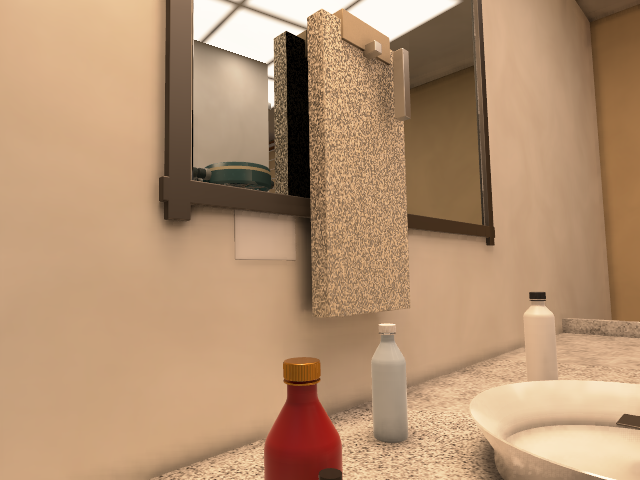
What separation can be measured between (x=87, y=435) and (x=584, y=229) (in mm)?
2341

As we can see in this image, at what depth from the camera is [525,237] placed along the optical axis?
1.60 m

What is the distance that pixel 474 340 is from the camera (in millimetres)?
1250

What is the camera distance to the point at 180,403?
60.6 cm

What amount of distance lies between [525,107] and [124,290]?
5.446 feet

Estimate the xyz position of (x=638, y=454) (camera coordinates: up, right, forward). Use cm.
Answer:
(-29.6, 44.0, 59.8)

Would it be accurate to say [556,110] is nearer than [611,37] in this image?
Yes

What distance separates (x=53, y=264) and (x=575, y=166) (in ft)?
7.61

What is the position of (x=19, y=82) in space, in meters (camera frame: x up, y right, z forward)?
(0.181, -0.345, 0.497)

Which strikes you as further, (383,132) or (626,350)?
(626,350)

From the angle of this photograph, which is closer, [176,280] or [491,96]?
[176,280]

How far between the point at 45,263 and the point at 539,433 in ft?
2.44

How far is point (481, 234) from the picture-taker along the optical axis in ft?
4.28

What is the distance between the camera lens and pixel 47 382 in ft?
1.62

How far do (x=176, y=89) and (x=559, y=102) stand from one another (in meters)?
1.99

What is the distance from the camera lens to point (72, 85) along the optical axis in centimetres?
53.6

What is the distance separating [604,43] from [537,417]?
2687mm

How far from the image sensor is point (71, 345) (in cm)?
51.5

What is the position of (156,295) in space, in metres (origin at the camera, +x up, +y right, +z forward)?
(-0.076, -0.224, 0.593)

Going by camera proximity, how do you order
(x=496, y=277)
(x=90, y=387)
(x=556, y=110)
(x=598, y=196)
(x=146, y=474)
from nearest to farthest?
(x=90, y=387), (x=146, y=474), (x=496, y=277), (x=556, y=110), (x=598, y=196)

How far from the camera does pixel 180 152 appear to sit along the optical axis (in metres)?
0.62

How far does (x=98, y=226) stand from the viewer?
21.50 inches

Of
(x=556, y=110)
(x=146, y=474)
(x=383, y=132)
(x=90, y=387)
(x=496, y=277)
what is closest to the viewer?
(x=90, y=387)
